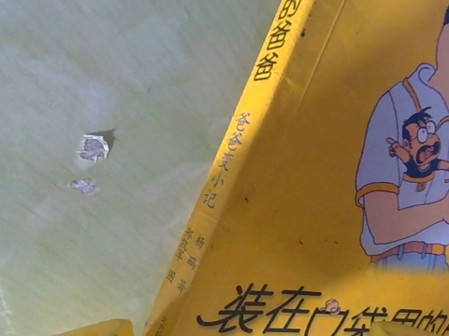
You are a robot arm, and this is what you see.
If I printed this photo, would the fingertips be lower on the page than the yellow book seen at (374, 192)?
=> Yes.
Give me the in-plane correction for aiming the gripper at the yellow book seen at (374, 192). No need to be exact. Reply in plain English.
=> The end effector points straight at the yellow book seen at (374, 192) after shifting 34 millimetres to the right and 24 millimetres up.
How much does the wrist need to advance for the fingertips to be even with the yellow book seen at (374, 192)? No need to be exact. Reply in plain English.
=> The along-axis distance from the fingertips to the yellow book seen at (374, 192) works out to 23 millimetres.
